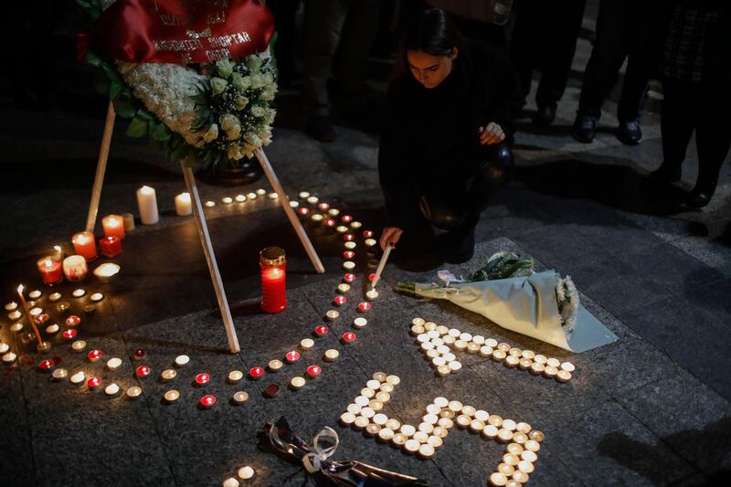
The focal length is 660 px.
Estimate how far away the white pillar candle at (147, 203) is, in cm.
349.0
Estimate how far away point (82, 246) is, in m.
3.152
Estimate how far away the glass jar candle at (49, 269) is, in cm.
299.3
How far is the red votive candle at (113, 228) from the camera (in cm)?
327.2
